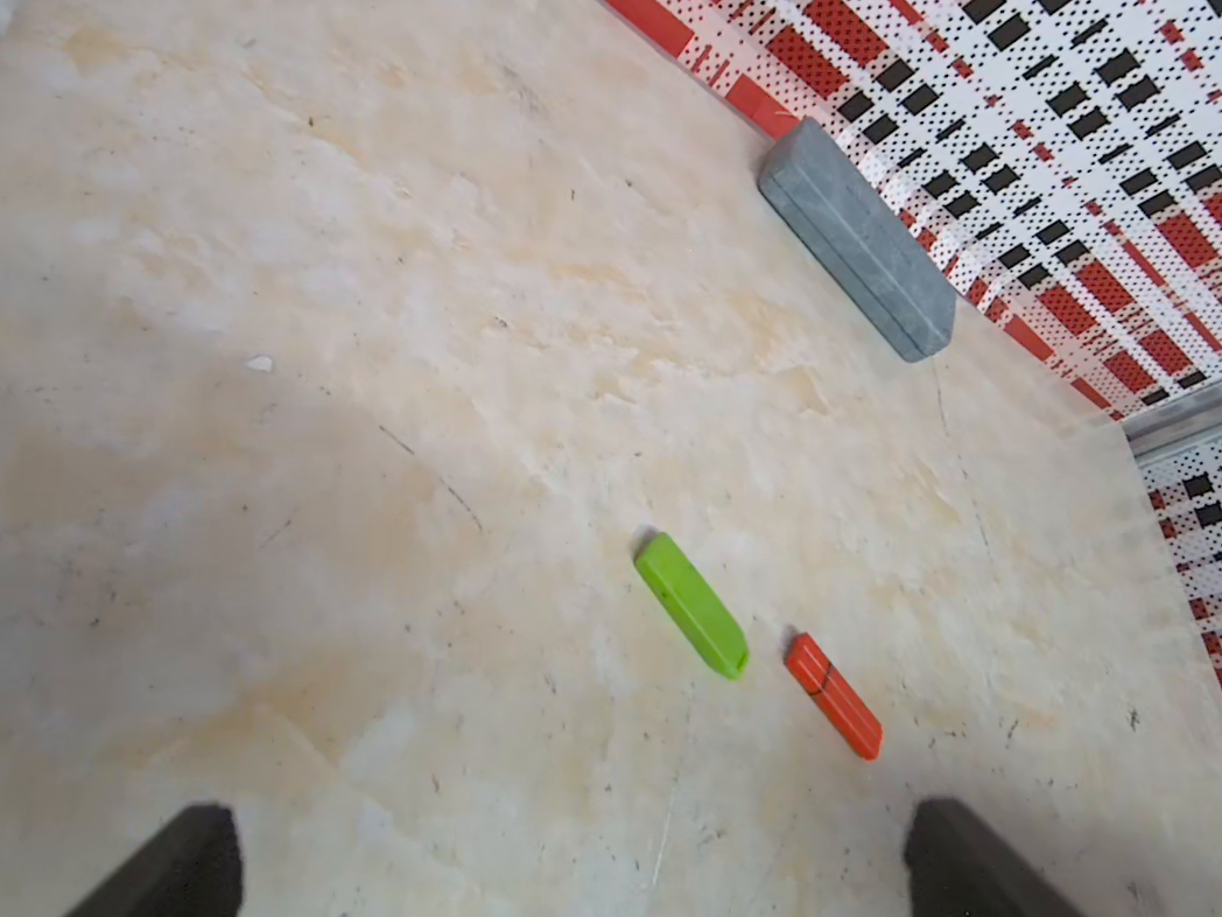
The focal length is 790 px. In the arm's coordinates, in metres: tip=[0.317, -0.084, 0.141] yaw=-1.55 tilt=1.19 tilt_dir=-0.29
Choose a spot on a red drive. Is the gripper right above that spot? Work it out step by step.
Red drive: at (831, 692)
Going straight down, the gripper lands at: (226, 913)
Gap right in the image ≈ 0.231 m
Gap up in the image ≈ 0.081 m
Image right, in the arm's axes = (cos(yaw), sin(yaw)) = (cos(-1.55), sin(-1.55)) = (0.021, -1.000)
Image up, in the arm's axes = (-sin(yaw), cos(yaw)) = (1.000, 0.021)
Move = gap right * image right + gap up * image up = 0.231 * (0.021, -1.000) + 0.081 * (1.000, 0.021) = (0.086, -0.229) m
New position = tip + move = (0.317, -0.084) + (0.086, -0.229) = (0.403, -0.313) m
Distance to move = sqrt(0.086^2 + (-0.229)^2) = 0.245 m
Lined up (within 0.02 m)? 0.245 >= 0.02, so no
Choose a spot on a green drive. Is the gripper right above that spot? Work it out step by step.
Green drive: at (690, 603)
Going straight down, the gripper lands at: (226, 913)
Gap right in the image ≈ 0.150 m
Gap up in the image ≈ 0.100 m
Image right, in the arm's axes = (cos(yaw), sin(yaw)) = (cos(-1.55), sin(-1.55)) = (0.021, -1.000)
Image up, in the arm's axes = (-sin(yaw), cos(yaw)) = (1.000, 0.021)
Move = gap right * image right + gap up * image up = 0.150 * (0.021, -1.000) + 0.100 * (1.000, 0.021) = (0.103, -0.148) m
New position = tip + move = (0.317, -0.084) + (0.103, -0.148) = (0.420, -0.232) m
Distance to move = sqrt(0.103^2 + (-0.148)^2) = 0.180 m
Lined up (within 0.02 m)? 0.180 >= 0.02, so no
